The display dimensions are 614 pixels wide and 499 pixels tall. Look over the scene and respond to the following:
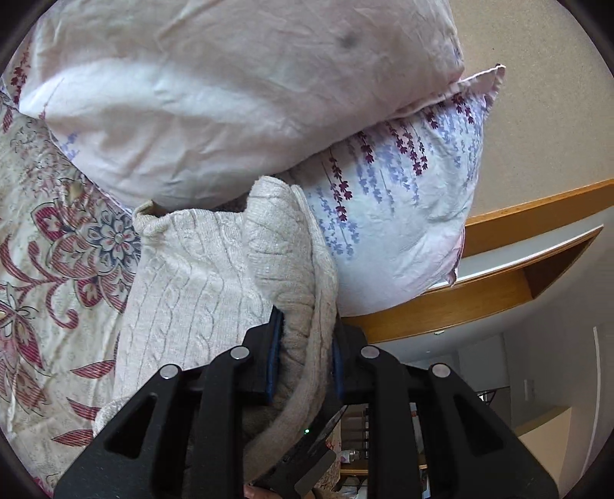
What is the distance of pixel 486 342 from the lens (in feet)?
11.28

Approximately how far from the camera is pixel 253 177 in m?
0.18

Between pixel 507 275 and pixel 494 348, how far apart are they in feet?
11.20

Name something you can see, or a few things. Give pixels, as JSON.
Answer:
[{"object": "bedspread", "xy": [58, 269]}]

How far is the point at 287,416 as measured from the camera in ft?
0.25

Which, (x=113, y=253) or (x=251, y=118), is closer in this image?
(x=251, y=118)

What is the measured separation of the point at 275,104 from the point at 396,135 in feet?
0.47

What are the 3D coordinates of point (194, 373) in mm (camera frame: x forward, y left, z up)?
(71, 41, -45)

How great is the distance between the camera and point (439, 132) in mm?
206

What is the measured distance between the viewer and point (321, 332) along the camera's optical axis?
0.341 ft

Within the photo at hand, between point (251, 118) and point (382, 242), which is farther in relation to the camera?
point (382, 242)

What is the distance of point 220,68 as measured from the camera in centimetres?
9.1

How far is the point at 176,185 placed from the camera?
0.493ft

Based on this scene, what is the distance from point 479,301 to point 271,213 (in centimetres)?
189.2

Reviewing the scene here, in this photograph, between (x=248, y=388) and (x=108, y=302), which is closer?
(x=248, y=388)

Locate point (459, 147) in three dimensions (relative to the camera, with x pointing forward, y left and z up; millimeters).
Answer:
(213, -179, 120)

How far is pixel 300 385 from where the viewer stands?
8.7cm

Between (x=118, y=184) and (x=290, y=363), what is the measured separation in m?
0.17
